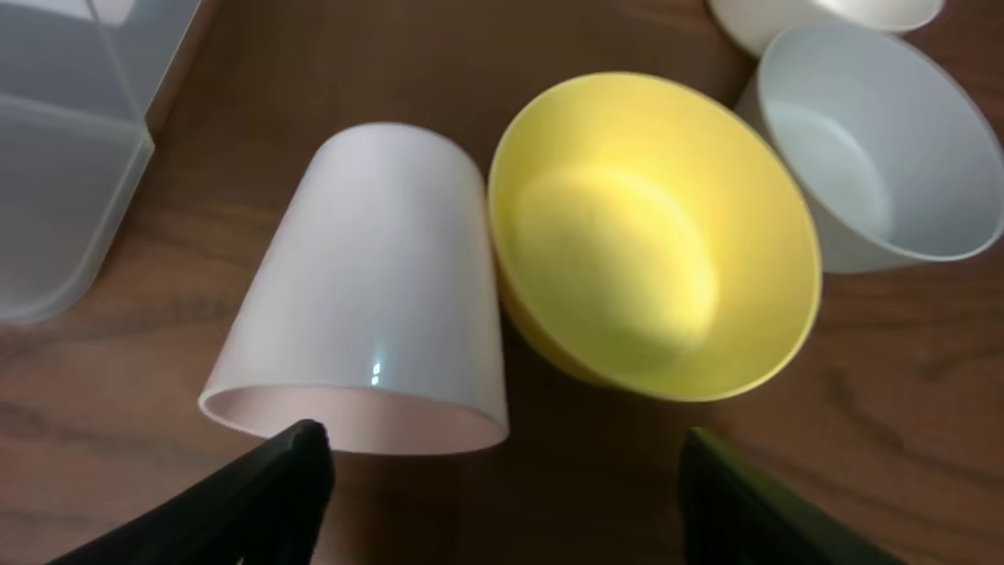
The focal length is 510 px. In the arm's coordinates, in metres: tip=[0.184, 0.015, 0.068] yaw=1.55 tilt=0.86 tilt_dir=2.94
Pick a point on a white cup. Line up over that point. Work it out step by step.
White cup: pixel (361, 352)
Going straight down, the gripper lands at: (446, 482)
Offset right in the image ~ -0.027 m
Offset up in the image ~ 0.023 m
Image right, in the arm's axes = (cos(yaw), sin(yaw)) = (cos(1.55), sin(1.55)) = (0.021, 1.000)
Image up, in the arm's axes = (-sin(yaw), cos(yaw)) = (-1.000, 0.021)
Move = offset right * image right + offset up * image up = -0.027 * (0.021, 1.000) + 0.023 * (-1.000, 0.021) = (-0.024, -0.027) m
New position = tip + move = (0.184, 0.015) + (-0.024, -0.027) = (0.160, -0.012) m
Length of the move = sqrt((-0.024)**2 + (-0.027)**2) = 0.036 m
Lined up to begin with (within 0.02 m)? 0.036 >= 0.02, so no
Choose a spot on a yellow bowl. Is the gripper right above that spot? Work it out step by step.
Yellow bowl: pixel (656, 251)
Going straight down, the gripper lands at: (446, 482)
Offset right in the image ~ 0.083 m
Offset up in the image ~ 0.093 m
Image right, in the arm's axes = (cos(yaw), sin(yaw)) = (cos(1.55), sin(1.55)) = (0.021, 1.000)
Image up, in the arm's axes = (-sin(yaw), cos(yaw)) = (-1.000, 0.021)
Move = offset right * image right + offset up * image up = 0.083 * (0.021, 1.000) + 0.093 * (-1.000, 0.021) = (-0.091, 0.085) m
New position = tip + move = (0.184, 0.015) + (-0.091, 0.085) = (0.093, 0.100) m
Length of the move = sqrt((-0.091)**2 + 0.085**2) = 0.125 m
Lined up (within 0.02 m)? 0.125 >= 0.02, so no
